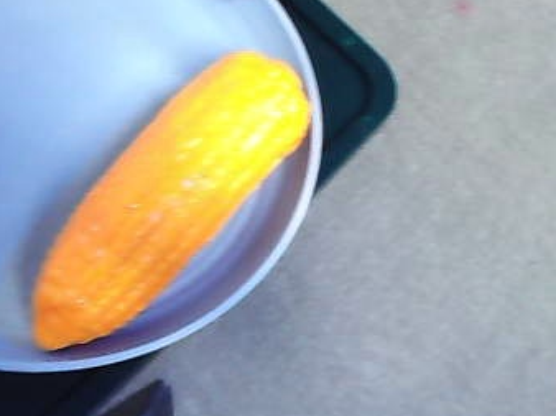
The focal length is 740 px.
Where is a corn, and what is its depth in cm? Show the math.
Pixel: (171, 219)
Edges: (35, 338), (287, 65)
Apparent size = √((287 − 35)² + (338 − 65)²) = 372 px
True size ≈ 13.9 cm
Distance = focal length × true size ÷ apparent size = 740 × 13.9 ÷ 372 = 27.7 cm
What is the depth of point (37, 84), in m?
0.317
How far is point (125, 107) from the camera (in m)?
0.324
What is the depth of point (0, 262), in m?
0.287
